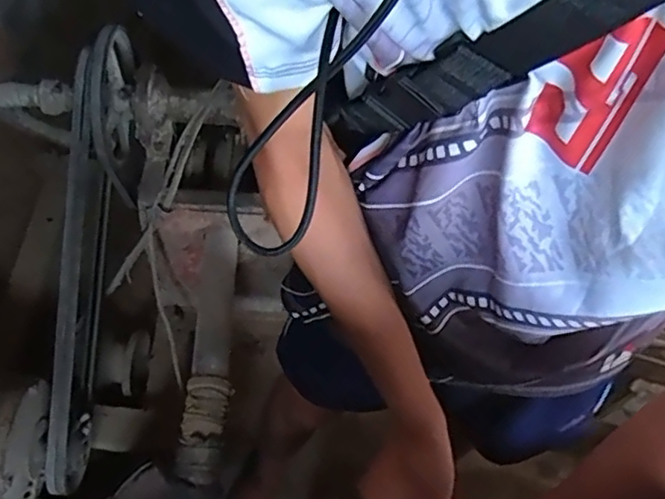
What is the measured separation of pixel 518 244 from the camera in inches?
14.90

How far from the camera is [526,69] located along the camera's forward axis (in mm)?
311

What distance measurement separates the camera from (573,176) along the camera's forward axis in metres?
0.343

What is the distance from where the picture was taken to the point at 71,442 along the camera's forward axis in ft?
3.365

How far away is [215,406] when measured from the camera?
96.2 cm

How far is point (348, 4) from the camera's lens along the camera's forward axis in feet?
0.878

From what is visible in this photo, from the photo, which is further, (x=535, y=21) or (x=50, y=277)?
(x=50, y=277)

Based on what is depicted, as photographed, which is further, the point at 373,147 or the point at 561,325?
the point at 373,147

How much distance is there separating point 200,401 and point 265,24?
786 mm

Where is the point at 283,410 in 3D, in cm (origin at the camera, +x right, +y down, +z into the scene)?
(-9.3, 28.5, 101.4)

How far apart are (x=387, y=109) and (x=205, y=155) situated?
35.77 inches

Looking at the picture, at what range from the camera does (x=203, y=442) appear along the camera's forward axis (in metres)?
0.916

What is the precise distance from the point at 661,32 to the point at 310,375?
1.781 feet

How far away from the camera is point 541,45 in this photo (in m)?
0.291

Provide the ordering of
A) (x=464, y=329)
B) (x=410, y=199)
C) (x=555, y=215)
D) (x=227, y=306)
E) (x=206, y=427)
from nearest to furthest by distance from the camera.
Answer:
1. (x=555, y=215)
2. (x=410, y=199)
3. (x=464, y=329)
4. (x=206, y=427)
5. (x=227, y=306)

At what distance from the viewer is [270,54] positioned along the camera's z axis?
0.318m

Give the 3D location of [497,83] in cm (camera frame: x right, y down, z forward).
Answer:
(8.6, -9.0, 33.1)

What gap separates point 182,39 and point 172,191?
0.468 m

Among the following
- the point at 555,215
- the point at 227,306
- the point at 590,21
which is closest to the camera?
the point at 590,21

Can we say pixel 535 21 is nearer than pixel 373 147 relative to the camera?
Yes

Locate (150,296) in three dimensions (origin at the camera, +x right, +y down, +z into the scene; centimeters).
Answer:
(-50.1, 12.6, 151.1)

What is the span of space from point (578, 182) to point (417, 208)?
104 mm

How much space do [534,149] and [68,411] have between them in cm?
93.5
